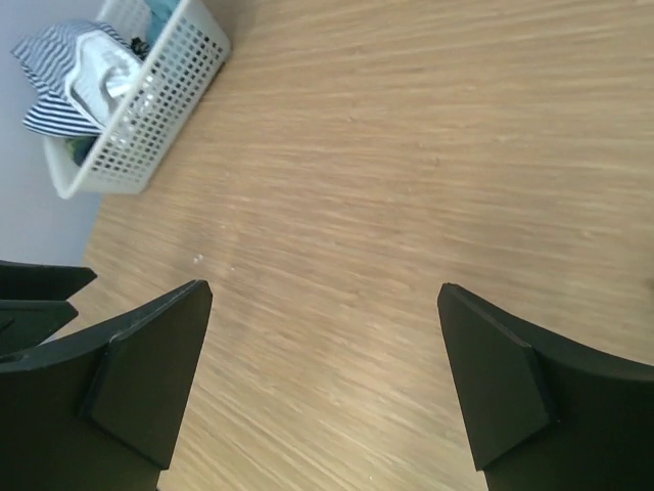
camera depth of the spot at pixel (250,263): 45.1 centimeters.
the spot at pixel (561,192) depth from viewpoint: 28.4 centimeters.
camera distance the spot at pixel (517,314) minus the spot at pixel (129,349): 19.0 centimeters.
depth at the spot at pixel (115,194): 68.4 centimeters.
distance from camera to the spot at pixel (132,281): 58.6 centimeters.
